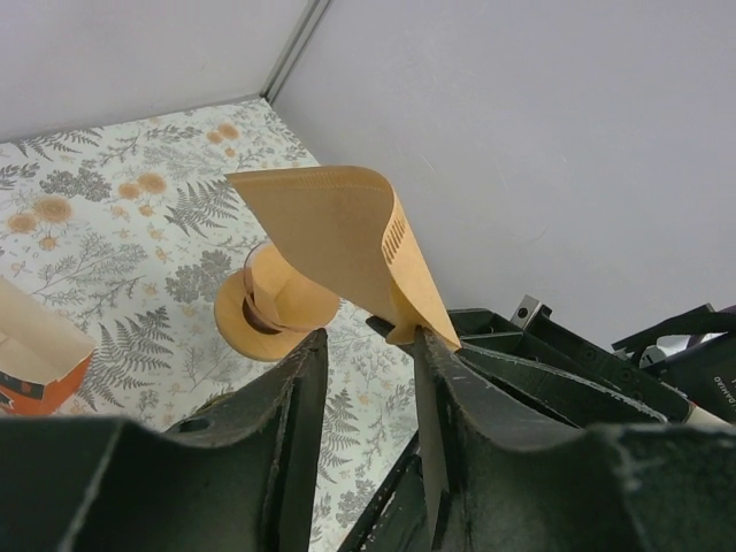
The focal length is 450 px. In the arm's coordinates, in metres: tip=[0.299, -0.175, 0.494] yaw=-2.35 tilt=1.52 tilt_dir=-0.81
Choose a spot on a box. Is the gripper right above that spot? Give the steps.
Box: at (44, 350)
Spot straight below the gripper: (129, 528)
Offset right in the picture ~ -0.129 m
Offset up in the picture ~ 0.123 m
Picture right, in the arm's axes = (cos(yaw), sin(yaw)) = (cos(-2.35), sin(-2.35)) = (-0.703, -0.711)
Picture up, in the arm's axes = (-sin(yaw), cos(yaw)) = (0.711, -0.703)
Move = offset right * picture right + offset up * picture up = -0.129 * (-0.703, -0.711) + 0.123 * (0.711, -0.703) = (0.178, 0.005) m
Target = tip + move = (0.299, -0.175) + (0.178, 0.005) = (0.477, -0.170) m
Length of the move = sqrt(0.178**2 + 0.005**2) = 0.178 m
Lined up (within 0.02 m)? 0.178 >= 0.02, so no
